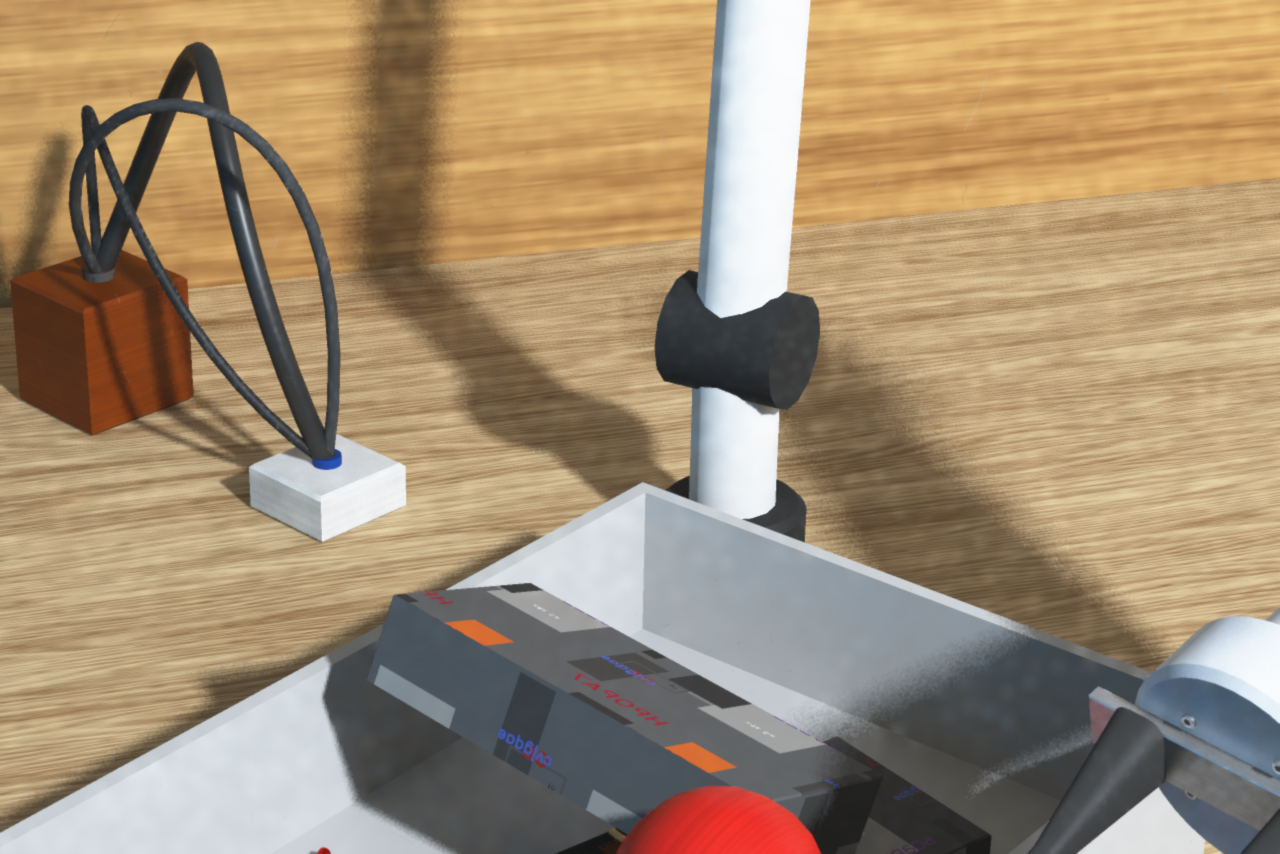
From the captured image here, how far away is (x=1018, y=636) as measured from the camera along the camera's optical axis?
119.9 centimetres

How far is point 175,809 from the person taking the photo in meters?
1.112

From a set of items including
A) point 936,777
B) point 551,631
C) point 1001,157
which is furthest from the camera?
point 1001,157

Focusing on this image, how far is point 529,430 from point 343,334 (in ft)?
0.551

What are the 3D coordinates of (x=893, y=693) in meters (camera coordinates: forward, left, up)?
(1.254, -0.112, -0.117)

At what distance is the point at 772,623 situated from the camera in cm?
128.7

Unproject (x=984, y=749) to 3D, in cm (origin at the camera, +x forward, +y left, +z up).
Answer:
(123.2, -14.9, -13.9)

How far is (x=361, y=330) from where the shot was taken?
165.8 cm

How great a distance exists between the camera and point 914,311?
1.699 meters

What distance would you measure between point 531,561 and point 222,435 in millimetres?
330

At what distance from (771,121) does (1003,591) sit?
26.4 centimetres

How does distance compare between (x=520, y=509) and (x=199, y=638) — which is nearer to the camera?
(x=199, y=638)

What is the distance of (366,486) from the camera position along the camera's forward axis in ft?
4.685

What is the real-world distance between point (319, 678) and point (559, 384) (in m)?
0.461

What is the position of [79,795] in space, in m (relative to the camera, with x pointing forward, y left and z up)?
(1.073, 0.211, -0.139)

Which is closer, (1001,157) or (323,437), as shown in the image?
(323,437)

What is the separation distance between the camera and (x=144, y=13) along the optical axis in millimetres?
1630

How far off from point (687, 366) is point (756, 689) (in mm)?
159

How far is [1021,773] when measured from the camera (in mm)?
1223

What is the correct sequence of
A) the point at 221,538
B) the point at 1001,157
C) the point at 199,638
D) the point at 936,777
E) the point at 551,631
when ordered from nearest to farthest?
the point at 551,631
the point at 936,777
the point at 199,638
the point at 221,538
the point at 1001,157

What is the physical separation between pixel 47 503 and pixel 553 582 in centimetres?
32.1

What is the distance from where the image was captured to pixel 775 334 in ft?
4.331
